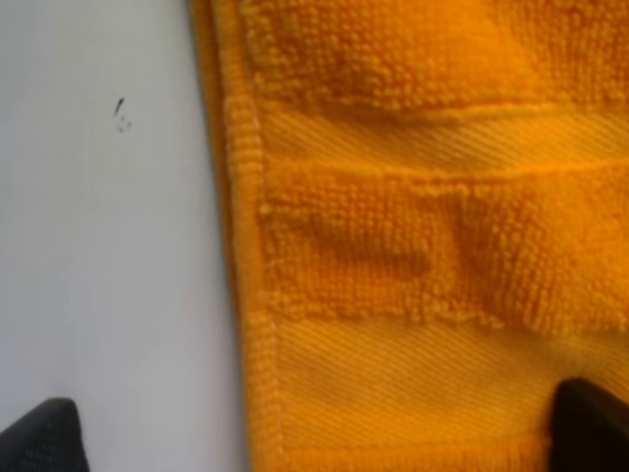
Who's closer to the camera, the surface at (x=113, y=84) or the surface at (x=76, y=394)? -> The surface at (x=113, y=84)
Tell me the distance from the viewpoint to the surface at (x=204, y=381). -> 0.122 m
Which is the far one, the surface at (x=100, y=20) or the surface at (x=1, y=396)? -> The surface at (x=1, y=396)
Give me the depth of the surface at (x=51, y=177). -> 0.109 m
